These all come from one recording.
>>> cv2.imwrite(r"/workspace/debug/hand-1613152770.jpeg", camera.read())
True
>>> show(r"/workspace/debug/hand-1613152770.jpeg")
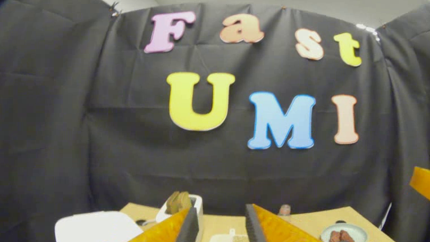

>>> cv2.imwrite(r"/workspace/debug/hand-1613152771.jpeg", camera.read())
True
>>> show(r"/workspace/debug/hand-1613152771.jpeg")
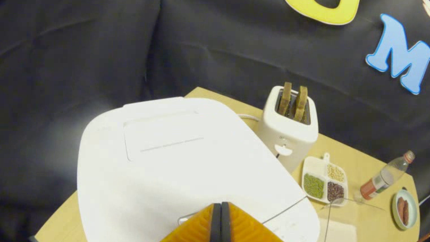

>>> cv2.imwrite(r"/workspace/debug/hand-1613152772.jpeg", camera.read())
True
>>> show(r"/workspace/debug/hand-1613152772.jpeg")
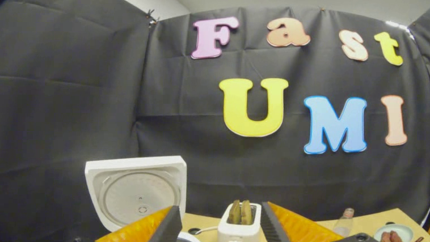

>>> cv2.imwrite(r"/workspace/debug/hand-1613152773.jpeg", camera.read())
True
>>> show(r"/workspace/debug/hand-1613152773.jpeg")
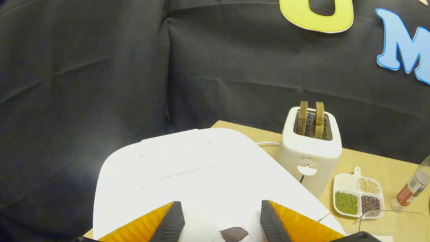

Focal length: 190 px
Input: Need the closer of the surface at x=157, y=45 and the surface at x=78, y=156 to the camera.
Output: surface at x=78, y=156
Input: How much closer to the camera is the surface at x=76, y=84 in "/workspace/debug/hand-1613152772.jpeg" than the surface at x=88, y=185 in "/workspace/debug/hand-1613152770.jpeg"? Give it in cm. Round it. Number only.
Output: 19
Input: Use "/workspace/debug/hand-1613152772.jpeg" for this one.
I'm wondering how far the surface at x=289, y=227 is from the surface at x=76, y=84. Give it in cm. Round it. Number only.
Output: 100
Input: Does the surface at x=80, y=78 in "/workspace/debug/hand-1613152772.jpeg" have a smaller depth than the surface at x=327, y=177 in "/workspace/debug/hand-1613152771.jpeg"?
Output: Nope.
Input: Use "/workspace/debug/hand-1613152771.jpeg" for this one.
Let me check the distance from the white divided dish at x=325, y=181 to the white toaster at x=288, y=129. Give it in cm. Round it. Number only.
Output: 28
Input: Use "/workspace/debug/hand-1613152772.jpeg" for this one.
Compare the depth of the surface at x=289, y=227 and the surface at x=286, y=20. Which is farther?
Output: surface at x=286, y=20
